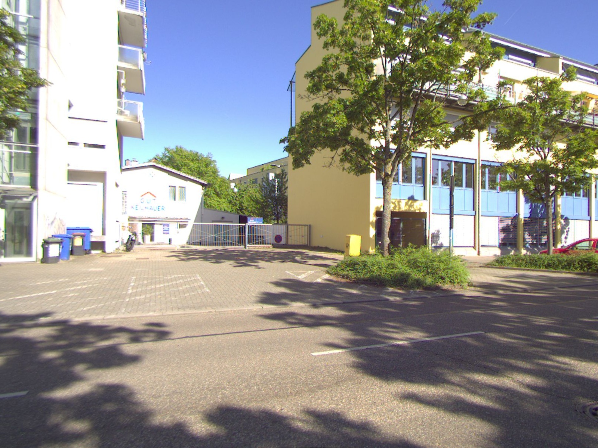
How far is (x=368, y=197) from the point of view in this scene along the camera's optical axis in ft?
66.7

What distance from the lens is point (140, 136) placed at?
24.9 meters

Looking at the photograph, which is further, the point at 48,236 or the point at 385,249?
the point at 48,236

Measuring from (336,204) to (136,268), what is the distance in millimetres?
13807

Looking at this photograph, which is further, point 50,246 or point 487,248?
point 487,248

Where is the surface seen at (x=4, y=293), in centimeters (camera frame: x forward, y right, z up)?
(890, -680, -155)

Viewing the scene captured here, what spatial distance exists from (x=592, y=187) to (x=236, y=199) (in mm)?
42861

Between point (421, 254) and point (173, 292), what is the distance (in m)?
7.40

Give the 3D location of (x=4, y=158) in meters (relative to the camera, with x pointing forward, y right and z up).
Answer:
(17.17, -13.08, 2.83)

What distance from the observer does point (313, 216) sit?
27524 millimetres

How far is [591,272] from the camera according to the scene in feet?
47.0

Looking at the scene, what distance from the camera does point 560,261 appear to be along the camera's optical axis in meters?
15.4

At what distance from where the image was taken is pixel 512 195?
24806 millimetres

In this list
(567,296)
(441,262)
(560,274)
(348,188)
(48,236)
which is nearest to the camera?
(567,296)

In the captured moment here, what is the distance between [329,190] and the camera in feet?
81.7

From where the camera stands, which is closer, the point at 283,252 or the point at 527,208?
the point at 283,252

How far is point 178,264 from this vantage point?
46.7ft

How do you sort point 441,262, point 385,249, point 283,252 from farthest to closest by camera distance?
1. point 283,252
2. point 385,249
3. point 441,262

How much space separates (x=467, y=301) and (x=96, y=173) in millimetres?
19633

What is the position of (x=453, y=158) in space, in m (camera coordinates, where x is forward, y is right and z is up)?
(22.90, 9.82, 3.98)

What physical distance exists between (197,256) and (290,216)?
15.6 meters

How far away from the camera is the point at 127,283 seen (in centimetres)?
1031

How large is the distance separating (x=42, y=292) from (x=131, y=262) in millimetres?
5750
